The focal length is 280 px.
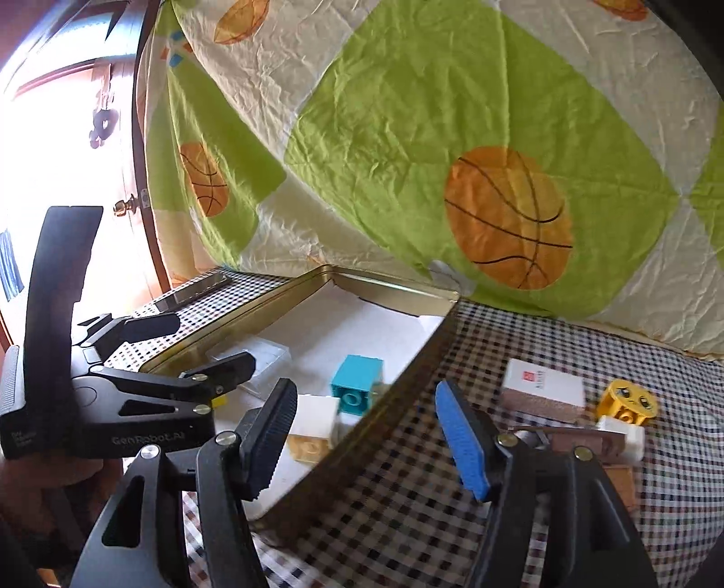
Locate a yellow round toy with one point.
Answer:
(628, 403)

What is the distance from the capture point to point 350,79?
0.249 m

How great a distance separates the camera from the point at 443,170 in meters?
0.270

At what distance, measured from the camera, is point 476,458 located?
71 mm

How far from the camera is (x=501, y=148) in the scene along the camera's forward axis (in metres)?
0.229

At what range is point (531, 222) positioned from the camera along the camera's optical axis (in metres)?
0.252

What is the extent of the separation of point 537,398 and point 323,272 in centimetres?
30.7

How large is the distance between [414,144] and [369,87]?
93 millimetres

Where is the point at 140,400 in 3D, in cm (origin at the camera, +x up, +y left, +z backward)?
(-3.8, 9.6, -8.5)

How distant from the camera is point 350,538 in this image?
126mm

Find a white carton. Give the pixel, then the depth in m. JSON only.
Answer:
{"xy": [545, 389], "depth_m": 0.191}

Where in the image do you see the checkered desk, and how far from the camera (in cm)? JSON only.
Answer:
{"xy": [407, 498], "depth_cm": 15.1}

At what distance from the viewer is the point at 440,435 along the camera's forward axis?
0.195 meters

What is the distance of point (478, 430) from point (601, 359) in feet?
0.940

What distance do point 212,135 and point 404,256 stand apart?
0.412 meters

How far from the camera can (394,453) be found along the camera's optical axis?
185mm

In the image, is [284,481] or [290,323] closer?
[284,481]

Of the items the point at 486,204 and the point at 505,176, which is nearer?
the point at 505,176

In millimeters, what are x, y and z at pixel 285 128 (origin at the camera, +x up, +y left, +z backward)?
(256, 112, -318)

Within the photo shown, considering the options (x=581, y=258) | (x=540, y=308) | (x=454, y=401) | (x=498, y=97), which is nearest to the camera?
(x=454, y=401)
